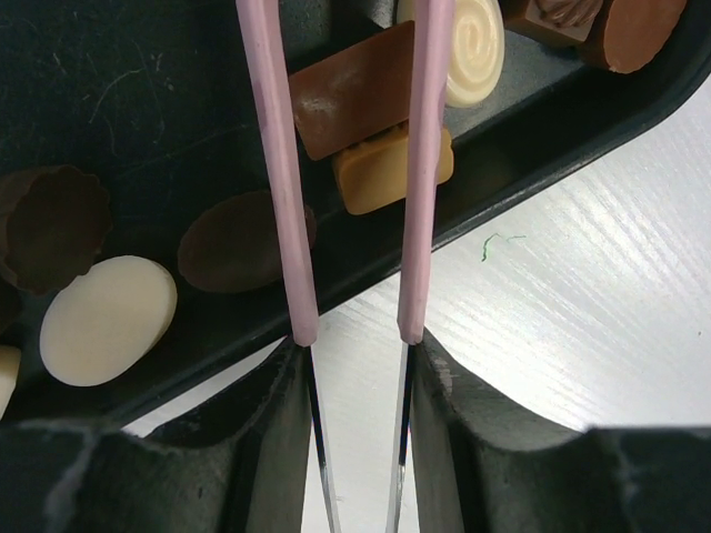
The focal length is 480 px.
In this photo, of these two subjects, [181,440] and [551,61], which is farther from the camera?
[551,61]

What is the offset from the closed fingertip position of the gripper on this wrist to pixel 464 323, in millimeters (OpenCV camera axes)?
(40, 3, 31)

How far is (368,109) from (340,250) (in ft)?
0.127

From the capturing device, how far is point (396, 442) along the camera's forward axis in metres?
0.196

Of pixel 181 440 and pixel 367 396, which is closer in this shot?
pixel 181 440

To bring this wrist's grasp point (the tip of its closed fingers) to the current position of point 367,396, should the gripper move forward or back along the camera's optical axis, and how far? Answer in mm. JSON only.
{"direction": "forward", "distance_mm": 34}

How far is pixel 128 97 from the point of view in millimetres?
117

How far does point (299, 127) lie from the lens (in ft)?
0.378

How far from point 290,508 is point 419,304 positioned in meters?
0.053

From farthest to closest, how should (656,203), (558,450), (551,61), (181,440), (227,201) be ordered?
(656,203) > (551,61) > (227,201) > (181,440) > (558,450)

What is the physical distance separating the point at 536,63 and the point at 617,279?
0.099m

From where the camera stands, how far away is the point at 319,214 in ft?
0.462

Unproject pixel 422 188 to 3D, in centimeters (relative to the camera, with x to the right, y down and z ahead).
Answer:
(1.5, -1.7, 10.7)

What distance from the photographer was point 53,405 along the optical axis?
13.5 cm

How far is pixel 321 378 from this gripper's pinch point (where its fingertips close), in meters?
0.035

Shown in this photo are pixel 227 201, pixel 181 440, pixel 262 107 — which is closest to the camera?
pixel 181 440

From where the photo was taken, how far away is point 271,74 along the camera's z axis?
0.092 meters

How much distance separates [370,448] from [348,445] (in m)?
0.010

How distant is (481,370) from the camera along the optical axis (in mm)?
194

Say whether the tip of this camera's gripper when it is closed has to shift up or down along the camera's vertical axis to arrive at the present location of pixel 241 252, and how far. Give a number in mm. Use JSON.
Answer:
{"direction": "up", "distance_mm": 23}

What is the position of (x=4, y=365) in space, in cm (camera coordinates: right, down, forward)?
(-9.1, 2.6, 12.5)

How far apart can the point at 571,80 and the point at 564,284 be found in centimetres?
7.8

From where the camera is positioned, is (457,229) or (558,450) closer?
(558,450)

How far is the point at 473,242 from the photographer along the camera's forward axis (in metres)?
0.165

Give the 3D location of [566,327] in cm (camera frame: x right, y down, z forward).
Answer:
(8.7, 2.5, 19.7)

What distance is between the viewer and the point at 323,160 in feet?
0.438
